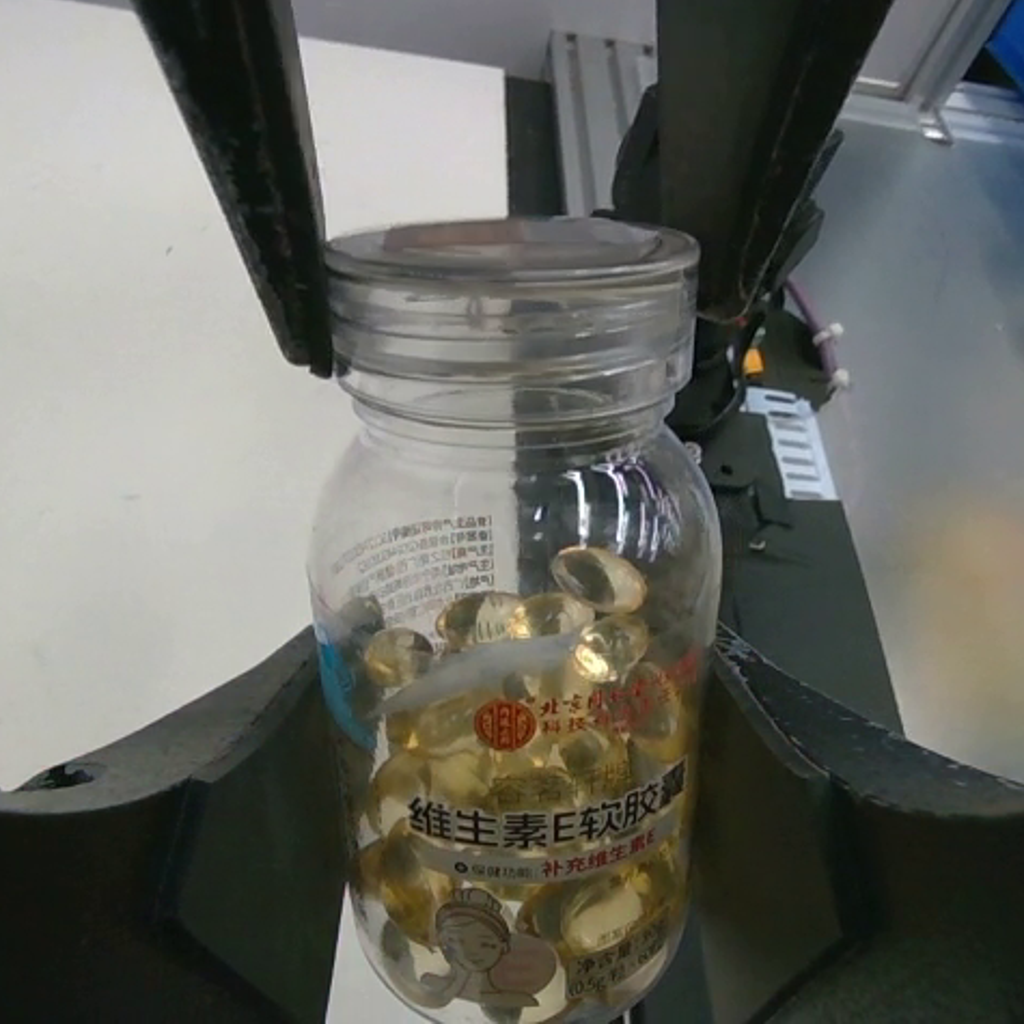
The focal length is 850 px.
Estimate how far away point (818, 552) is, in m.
0.399
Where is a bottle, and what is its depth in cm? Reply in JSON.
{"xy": [516, 555], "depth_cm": 9.0}
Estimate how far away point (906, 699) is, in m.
0.368
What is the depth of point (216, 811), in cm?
7.4
